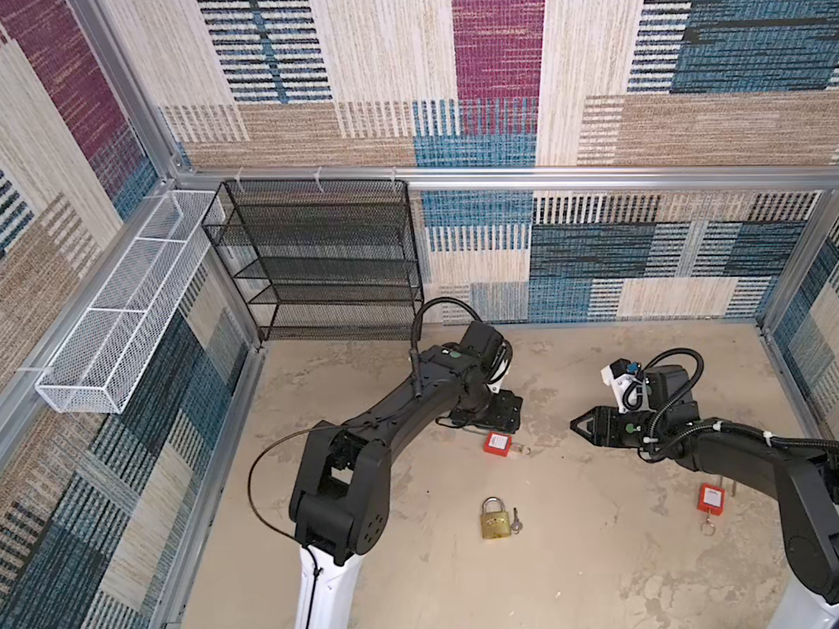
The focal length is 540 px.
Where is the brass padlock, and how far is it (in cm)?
(494, 525), 91.4 cm
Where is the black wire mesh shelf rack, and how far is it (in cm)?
(311, 259), 112.7 cm
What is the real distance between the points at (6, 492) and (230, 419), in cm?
51.4
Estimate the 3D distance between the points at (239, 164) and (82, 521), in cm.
62.7
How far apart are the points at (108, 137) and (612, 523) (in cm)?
101.1
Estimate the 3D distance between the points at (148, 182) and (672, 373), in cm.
91.8
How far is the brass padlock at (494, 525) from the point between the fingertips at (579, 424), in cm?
23.0
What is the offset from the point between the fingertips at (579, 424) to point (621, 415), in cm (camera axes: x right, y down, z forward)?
5.5, -2.2, -8.9
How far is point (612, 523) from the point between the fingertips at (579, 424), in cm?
17.9
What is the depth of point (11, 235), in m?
0.64
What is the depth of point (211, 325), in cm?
110.6
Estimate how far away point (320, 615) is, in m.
0.60
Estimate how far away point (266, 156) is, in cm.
94.7
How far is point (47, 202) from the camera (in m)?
0.69
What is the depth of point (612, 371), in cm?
90.9
